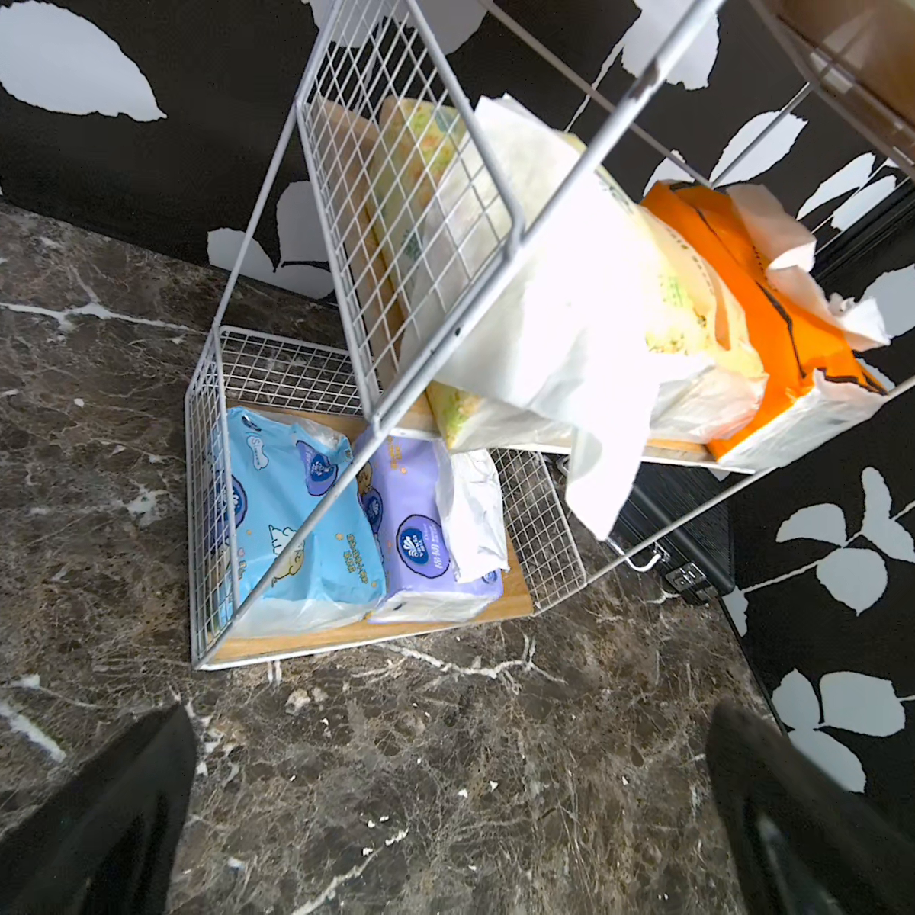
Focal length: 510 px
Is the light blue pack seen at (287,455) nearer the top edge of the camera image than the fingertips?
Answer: yes
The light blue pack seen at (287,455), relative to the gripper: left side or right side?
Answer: left
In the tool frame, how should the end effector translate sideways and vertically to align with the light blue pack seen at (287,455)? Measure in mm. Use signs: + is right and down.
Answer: (-118, 77)
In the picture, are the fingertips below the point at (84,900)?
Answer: no
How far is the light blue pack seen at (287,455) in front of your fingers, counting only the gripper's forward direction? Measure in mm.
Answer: 248
